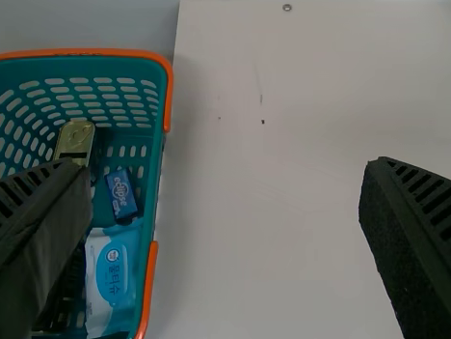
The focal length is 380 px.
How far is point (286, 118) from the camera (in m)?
0.50
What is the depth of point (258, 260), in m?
0.42
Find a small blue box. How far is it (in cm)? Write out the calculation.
Position in the image: (119, 186)
Endpoints: (115, 171), (128, 222)
Apparent span = √((128 − 115)² + (222 − 171)²) = 53 px
Real span ≈ 8.4 cm
Distance from the camera = focal length × real span ÷ apparent span = 380 × 8.4 ÷ 53 = 60.2 cm
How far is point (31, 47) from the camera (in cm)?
67.9
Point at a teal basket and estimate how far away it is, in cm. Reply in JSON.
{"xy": [11, 101], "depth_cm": 51.8}
